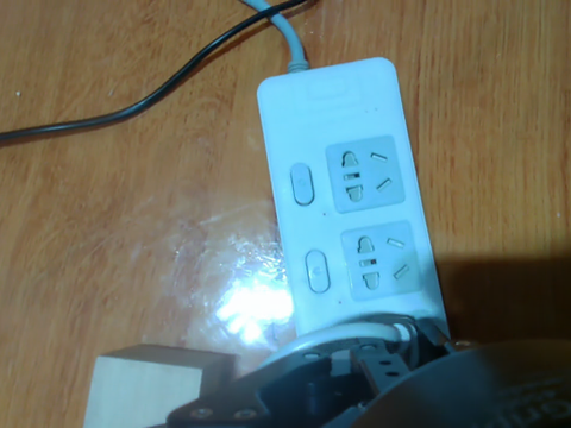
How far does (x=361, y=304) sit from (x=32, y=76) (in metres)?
0.23

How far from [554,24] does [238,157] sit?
189mm

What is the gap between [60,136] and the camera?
1.017ft

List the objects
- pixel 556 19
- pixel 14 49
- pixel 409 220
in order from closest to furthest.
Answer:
pixel 409 220
pixel 556 19
pixel 14 49

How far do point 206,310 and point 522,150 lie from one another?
0.19 metres

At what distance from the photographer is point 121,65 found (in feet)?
1.03

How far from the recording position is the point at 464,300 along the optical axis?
27.5 cm

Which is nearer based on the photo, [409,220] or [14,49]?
[409,220]

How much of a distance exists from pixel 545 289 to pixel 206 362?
0.570 ft

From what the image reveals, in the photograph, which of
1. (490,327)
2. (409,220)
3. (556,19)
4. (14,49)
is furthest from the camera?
(14,49)

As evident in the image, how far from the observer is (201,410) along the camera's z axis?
0.353ft

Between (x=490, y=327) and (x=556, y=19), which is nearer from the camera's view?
(x=490, y=327)

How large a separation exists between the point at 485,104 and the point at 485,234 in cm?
7.1

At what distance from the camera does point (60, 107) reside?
1.027 ft

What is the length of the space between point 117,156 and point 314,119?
11.7 cm

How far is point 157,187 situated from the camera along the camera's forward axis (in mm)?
300

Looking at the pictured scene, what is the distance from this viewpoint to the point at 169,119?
305mm

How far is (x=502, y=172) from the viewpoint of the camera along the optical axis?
0.28 metres

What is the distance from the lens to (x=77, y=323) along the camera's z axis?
0.29 metres

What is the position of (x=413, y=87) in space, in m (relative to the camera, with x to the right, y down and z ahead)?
(0.070, -0.070, 0.294)

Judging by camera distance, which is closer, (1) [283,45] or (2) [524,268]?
(2) [524,268]

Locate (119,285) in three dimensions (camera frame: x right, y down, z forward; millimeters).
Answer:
(-89, 39, 294)

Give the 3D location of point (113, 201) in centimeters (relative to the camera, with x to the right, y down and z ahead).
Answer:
(-9.5, -0.7, 30.1)
